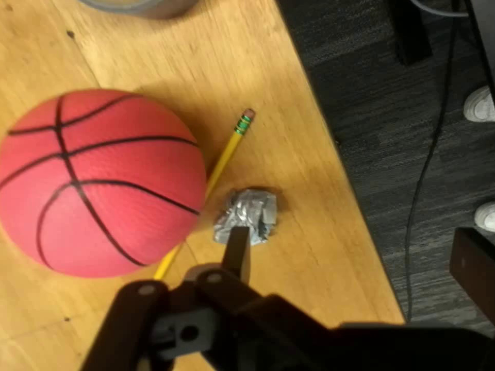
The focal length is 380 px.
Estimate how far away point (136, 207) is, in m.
0.20
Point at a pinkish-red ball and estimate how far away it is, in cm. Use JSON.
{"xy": [99, 185], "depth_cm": 19.3}
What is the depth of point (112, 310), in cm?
9.8
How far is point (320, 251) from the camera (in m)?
0.30
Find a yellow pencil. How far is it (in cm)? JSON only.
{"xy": [228, 152], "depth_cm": 27.9}
